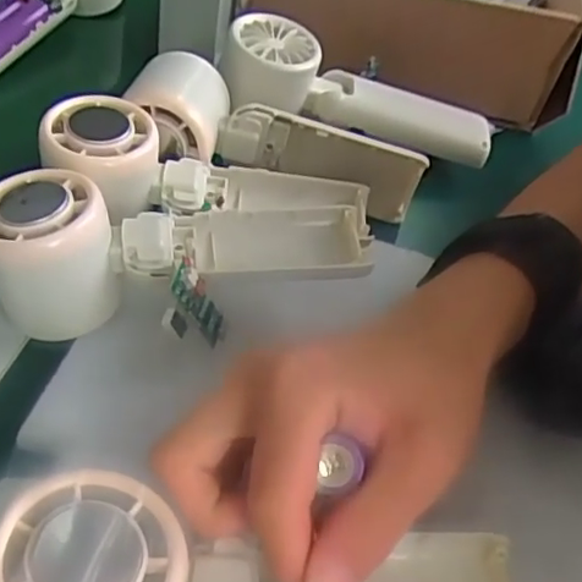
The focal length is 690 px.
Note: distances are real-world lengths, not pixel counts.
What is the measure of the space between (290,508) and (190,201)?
7.30 inches

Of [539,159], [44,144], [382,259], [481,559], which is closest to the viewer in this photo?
[481,559]

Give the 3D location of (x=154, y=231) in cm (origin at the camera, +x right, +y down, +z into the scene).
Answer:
(-5.9, -2.6, 29.7)

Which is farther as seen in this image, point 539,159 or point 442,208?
point 539,159

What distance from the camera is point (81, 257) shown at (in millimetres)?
272

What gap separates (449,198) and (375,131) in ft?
0.21

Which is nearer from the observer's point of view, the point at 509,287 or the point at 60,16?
the point at 509,287

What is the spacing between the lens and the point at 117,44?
1.792 feet

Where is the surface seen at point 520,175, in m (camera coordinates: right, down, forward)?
(0.152, -0.076, 0.495)

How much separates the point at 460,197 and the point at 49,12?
11.53 inches

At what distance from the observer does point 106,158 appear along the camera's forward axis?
1.032 feet

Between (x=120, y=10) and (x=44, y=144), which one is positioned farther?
(x=120, y=10)

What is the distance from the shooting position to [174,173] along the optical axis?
0.35 m

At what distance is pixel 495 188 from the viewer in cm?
45.3

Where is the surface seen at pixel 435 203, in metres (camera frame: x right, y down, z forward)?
(0.087, -0.052, 0.443)

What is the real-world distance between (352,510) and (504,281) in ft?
0.39

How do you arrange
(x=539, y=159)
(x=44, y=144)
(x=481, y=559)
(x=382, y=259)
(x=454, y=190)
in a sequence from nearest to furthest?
(x=481, y=559)
(x=44, y=144)
(x=382, y=259)
(x=454, y=190)
(x=539, y=159)

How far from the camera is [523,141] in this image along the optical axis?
0.49 metres

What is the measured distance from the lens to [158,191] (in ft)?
1.13

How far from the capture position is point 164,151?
372 millimetres

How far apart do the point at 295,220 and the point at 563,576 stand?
18.3cm

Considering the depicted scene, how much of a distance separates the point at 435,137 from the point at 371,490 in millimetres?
272

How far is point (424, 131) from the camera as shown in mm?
427
